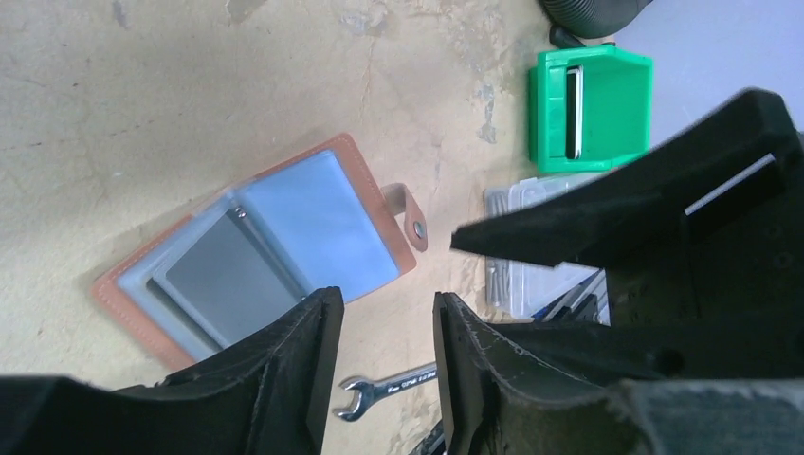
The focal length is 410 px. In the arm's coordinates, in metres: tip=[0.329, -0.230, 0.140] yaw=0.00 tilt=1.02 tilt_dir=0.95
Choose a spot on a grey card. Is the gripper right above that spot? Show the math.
Grey card: pixel (228, 280)
Spot straight below the gripper: (251, 260)
Gap right in the image ≈ -0.014 m
Gap up in the image ≈ -0.009 m
Image right, in the arm's axes = (cos(yaw), sin(yaw)) = (cos(0.00), sin(0.00)) = (1.000, 0.000)
Image up, in the arm's axes = (-sin(yaw), cos(yaw)) = (0.000, 1.000)
Move = gap right × image right + gap up × image up = -0.014 × (1.000, 0.000) + (-0.009) × (0.000, 1.000) = (-0.014, -0.009) m
Target = tip + move = (0.329, -0.230) + (-0.014, -0.009) = (0.315, -0.239) m
Length of the move = √((-0.014)² + (-0.009)²) = 0.017 m
Lined up (within 0.02 m)? 0.017 < 0.02, so yes
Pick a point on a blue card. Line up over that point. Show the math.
Blue card: pixel (318, 222)
Spot straight below the gripper: (251, 260)
Gap right in the image ≈ 0.042 m
Gap up in the image ≈ 0.020 m
Image right, in the arm's axes = (cos(yaw), sin(yaw)) = (cos(0.00), sin(0.00)) = (1.000, 0.000)
Image up, in the arm's axes = (-sin(yaw), cos(yaw)) = (0.000, 1.000)
Move = gap right × image right + gap up × image up = 0.042 × (1.000, 0.000) + 0.020 × (0.000, 1.000) = (0.042, 0.020) m
Target = tip + move = (0.329, -0.230) + (0.042, 0.020) = (0.371, -0.210) m
Length of the move = √(0.042² + 0.020²) = 0.047 m
Lined up to begin with (within 0.02 m)? 0.047 ≥ 0.02, so no
